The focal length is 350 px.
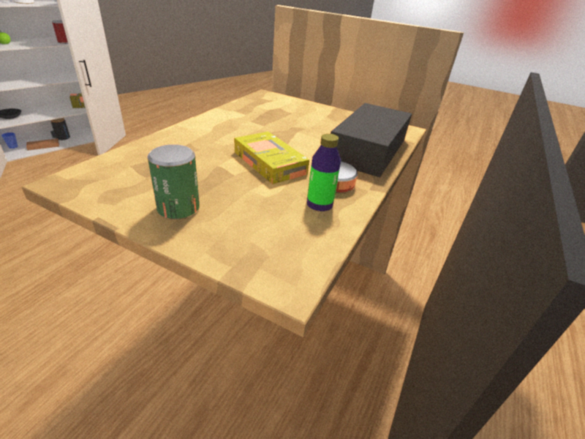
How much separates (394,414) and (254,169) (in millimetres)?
839

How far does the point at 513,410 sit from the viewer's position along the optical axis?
1.09 meters

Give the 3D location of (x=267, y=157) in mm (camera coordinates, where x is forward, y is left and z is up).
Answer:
(745, 53, 131)

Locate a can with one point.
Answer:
[174,181]

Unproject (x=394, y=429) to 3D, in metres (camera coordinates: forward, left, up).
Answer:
(0.924, -0.268, -0.551)

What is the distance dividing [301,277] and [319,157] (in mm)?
216

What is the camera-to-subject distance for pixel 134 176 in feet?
2.33

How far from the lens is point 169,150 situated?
57.7cm

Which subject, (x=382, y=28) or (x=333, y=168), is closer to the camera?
(x=333, y=168)

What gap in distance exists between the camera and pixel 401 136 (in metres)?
0.89

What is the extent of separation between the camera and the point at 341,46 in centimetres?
115.6

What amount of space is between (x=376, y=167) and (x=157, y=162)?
464 millimetres

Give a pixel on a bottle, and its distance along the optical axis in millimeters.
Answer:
(324,174), 618 millimeters

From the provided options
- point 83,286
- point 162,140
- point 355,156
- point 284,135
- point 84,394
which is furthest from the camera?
point 83,286

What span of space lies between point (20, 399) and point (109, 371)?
229mm

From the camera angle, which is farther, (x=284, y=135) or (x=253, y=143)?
(x=284, y=135)

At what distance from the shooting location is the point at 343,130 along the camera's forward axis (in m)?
0.80

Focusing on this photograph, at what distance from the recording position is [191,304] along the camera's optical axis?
52.11 inches

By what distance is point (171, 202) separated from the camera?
1.908 feet

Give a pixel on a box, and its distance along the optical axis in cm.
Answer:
(271, 156), 74.9 cm
